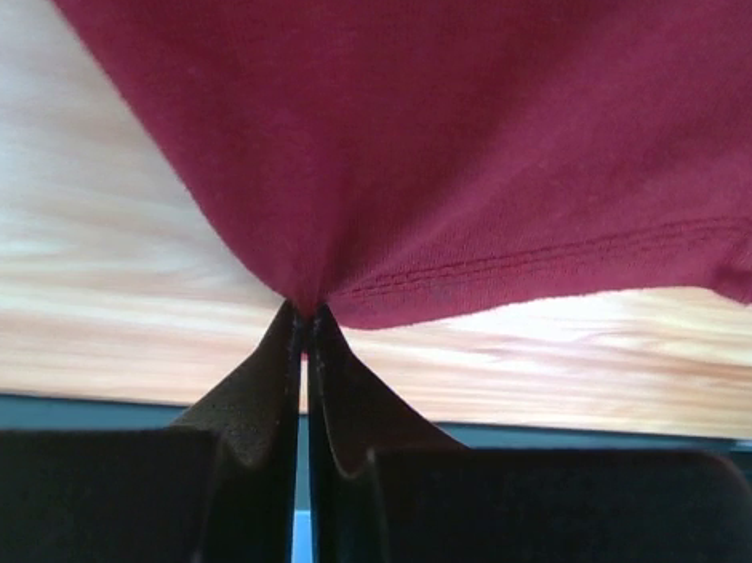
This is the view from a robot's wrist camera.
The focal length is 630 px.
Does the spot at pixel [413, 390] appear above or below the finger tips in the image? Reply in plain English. The spot at pixel [413, 390] appears below the finger tips in the image.
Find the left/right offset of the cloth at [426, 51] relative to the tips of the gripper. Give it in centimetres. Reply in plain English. The TCP must translate sideways to align with the cloth at [426, 51], by 1.9 centimetres right.
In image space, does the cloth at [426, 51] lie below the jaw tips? No.
